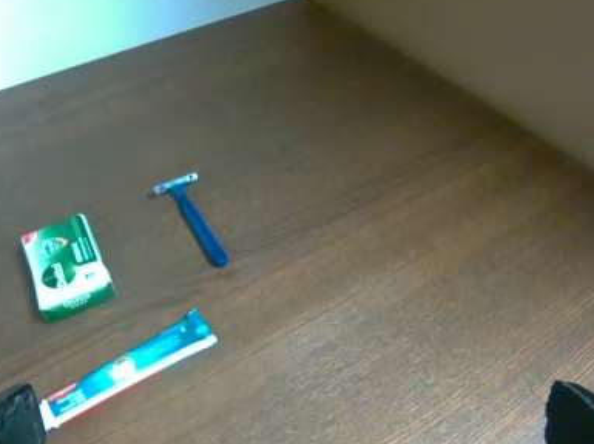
Query: Distance from the end of the fingers to the green packet at column 71, row 278, please. Reply in plain English.
Result: Straight-line range from the fingertips to the green packet at column 71, row 278: 0.350m.
Query: How far do I shift left or right to line up with the toothpaste tube at column 187, row 338? Use a full sentence.
Result: Seen from the wrist camera, the toothpaste tube at column 187, row 338 is offset from the fingertips by 0.073m left.
Query: I need the approach-axis distance from the fingertips to the blue razor at column 173, row 185. Use a full sentence.
Result: Ignoring sideways offset, the blue razor at column 173, row 185 is ahead of the fingertips along the gripper's axis by 0.399m.
Query: Which direction and how far sideways to align the fingertips with the blue razor at column 173, row 185? Use a full sentence.
Result: Compared with the fingertips, the blue razor at column 173, row 185 sits off to the side by 0.110m left.
Query: how far forward must the claw go to be level with the toothpaste tube at column 187, row 338
Use a full sentence.
Result: The axial distance from the jaws to the toothpaste tube at column 187, row 338 is 0.242m.
